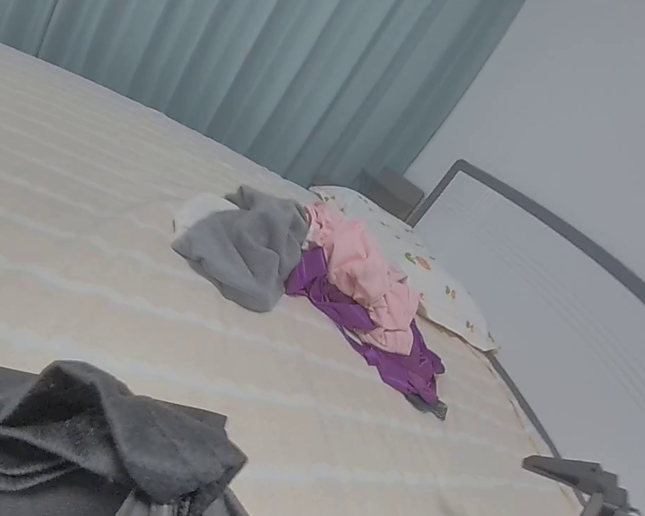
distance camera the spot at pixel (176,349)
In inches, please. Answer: 11.5
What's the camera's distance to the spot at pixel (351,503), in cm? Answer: 28.8
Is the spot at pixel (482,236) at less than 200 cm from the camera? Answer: yep
